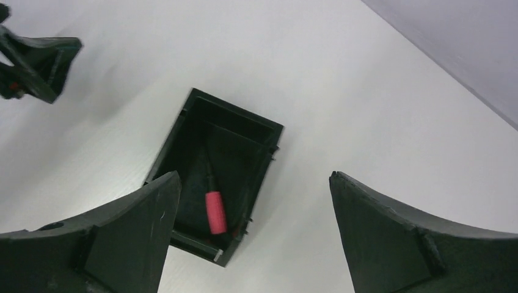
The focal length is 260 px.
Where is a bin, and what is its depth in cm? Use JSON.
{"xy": [241, 137], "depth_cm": 37.5}
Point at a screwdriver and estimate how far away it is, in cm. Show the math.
Location: (215, 212)
Endpoints: (206, 150), (219, 234)
Size in the image = sqrt((219 - 206)^2 + (234 - 150)^2) = 85 px
Physical size ≈ 11.2 cm
Depth = focal length * physical size / size in the image = 260 * 11.2 / 85 = 34.3 cm
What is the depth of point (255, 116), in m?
0.333
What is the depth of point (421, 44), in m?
0.460
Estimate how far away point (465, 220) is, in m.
0.408
